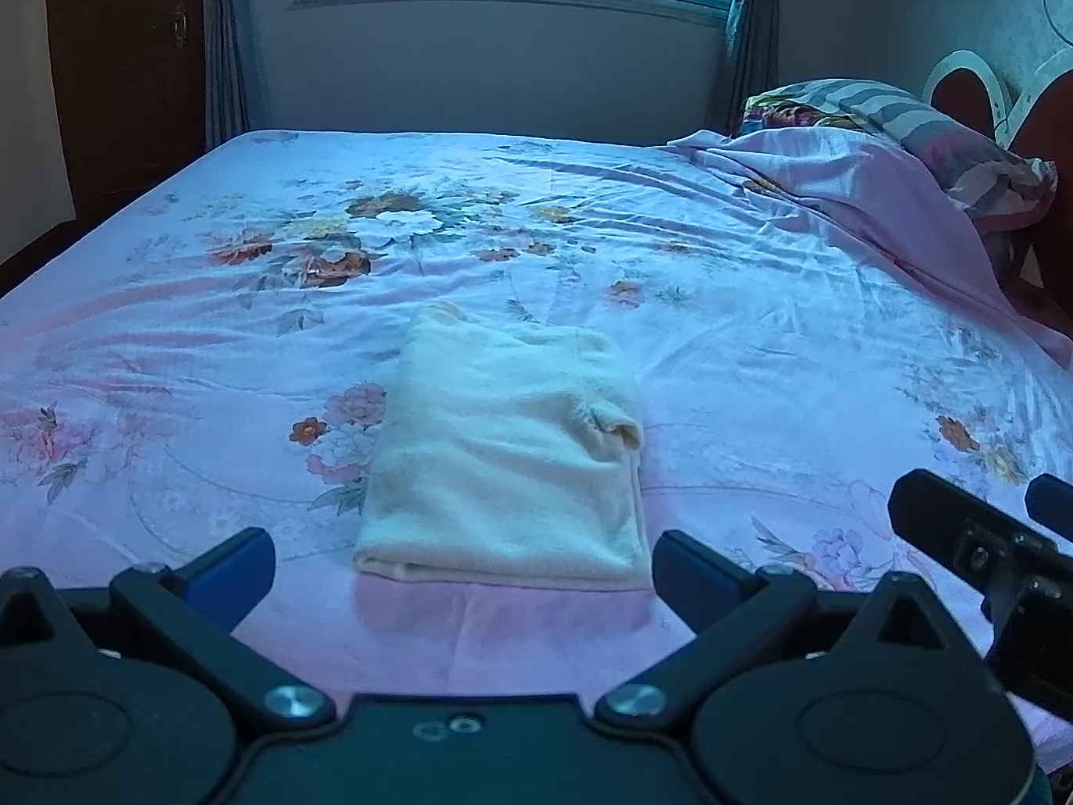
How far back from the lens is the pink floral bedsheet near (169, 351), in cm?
55.3 centimeters
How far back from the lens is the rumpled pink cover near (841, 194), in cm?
84.4 centimeters
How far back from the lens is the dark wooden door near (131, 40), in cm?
179.3 centimeters
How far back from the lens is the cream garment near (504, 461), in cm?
39.0 centimeters
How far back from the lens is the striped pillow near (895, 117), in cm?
85.4 centimeters
